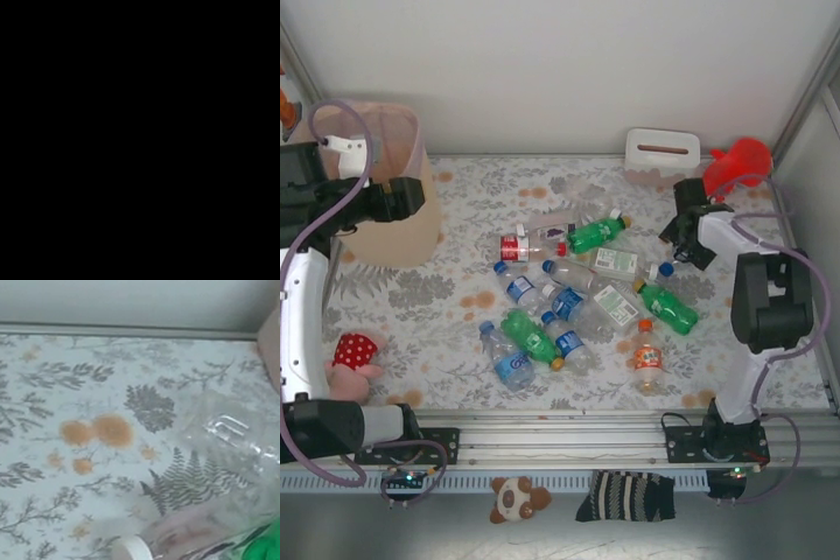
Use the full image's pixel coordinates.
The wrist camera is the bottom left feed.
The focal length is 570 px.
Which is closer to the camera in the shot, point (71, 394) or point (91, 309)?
point (71, 394)

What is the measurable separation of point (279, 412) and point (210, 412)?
0.107 m

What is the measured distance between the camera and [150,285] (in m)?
0.688

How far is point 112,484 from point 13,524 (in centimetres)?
10.7

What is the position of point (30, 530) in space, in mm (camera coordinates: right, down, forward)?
(-94, 95, 477)

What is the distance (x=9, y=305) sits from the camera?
643 millimetres

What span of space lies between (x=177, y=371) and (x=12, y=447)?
0.230 m

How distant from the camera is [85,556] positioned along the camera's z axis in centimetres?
48.2

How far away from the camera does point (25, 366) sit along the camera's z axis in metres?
0.583

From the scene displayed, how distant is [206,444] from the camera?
1.999 ft

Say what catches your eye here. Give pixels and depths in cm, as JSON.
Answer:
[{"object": "floral tablecloth", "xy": [12, 437], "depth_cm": 52.7}]

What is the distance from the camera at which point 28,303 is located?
650 mm

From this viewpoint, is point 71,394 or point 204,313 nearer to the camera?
point 71,394

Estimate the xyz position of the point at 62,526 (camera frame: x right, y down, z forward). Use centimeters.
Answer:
(-6.9, 9.4, 49.1)

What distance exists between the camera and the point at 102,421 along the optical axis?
0.579 metres

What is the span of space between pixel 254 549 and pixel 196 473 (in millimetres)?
111

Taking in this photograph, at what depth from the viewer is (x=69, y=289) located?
65.2cm
